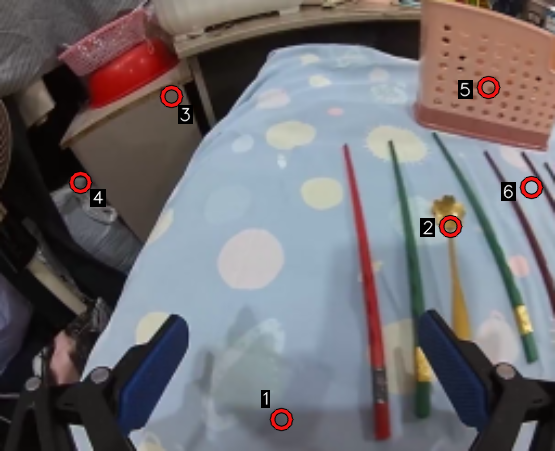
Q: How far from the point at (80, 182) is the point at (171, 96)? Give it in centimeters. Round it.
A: Roughly 38 cm.
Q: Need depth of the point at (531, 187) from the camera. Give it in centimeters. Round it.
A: Its depth is about 19 cm.
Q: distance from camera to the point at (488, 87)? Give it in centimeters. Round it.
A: Roughly 20 cm.
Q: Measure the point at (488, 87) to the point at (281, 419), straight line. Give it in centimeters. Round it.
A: Roughly 33 cm.
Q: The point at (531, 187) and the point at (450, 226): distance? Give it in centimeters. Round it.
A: ~12 cm
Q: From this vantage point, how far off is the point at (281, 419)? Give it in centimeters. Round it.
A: Its depth is about 12 cm.
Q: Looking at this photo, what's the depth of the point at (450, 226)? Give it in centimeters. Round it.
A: I'd estimate 18 cm.
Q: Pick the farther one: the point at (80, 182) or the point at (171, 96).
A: I think the point at (80, 182).
